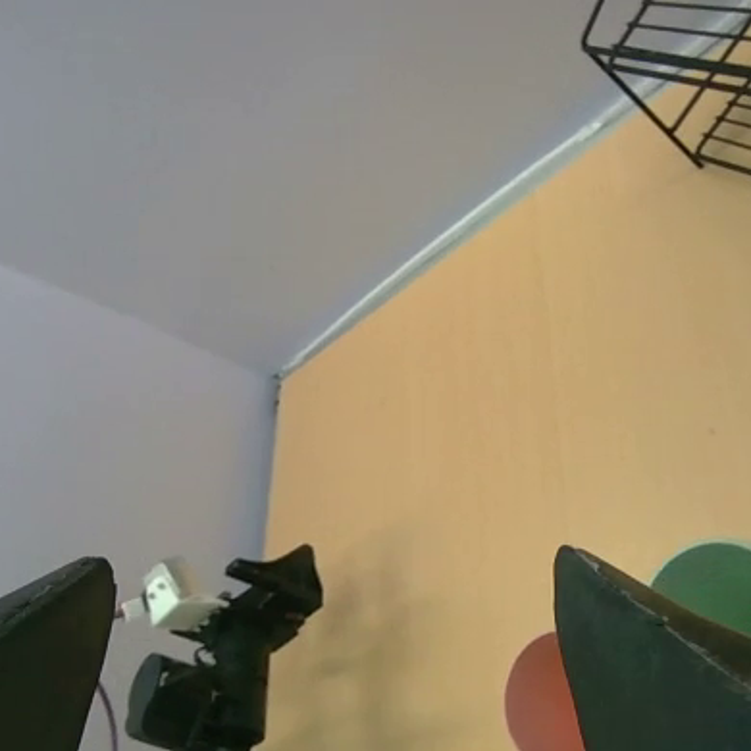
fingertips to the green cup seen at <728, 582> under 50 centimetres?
yes
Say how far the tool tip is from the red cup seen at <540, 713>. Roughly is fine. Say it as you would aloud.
thirty-seven centimetres
